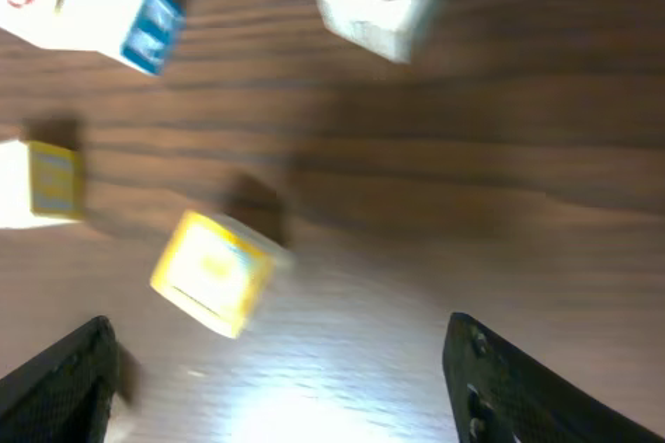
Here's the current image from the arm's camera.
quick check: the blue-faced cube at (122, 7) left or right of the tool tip left
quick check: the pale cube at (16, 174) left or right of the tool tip left
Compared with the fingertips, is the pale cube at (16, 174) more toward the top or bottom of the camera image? top
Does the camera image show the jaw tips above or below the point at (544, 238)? below
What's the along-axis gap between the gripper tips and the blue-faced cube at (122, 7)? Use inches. 4.0 inches
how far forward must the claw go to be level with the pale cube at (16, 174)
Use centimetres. 8.2 centimetres
